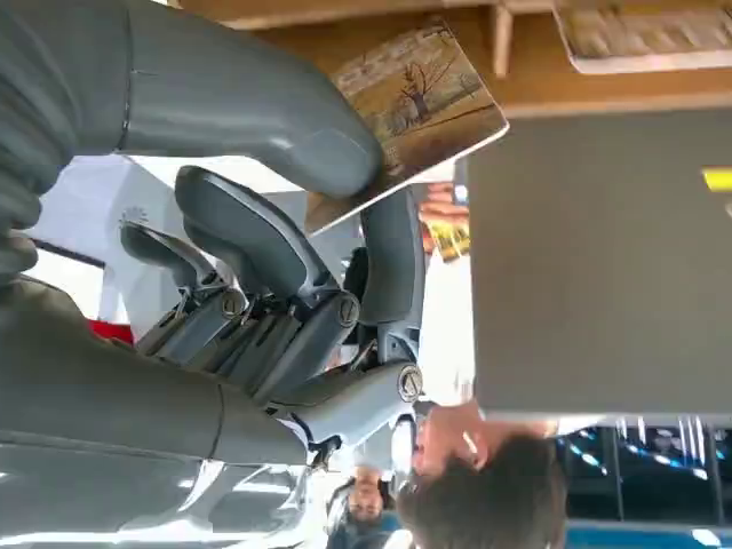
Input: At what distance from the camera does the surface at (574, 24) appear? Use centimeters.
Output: 14.0 cm.
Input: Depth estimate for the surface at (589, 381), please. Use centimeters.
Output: 24.4 cm.
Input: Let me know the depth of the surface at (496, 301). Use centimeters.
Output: 27.4 cm.
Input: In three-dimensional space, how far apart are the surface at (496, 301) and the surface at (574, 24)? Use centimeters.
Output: 16.0 cm.
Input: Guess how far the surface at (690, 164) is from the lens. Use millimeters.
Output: 299 mm.
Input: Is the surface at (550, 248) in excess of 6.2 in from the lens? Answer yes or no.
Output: Yes.
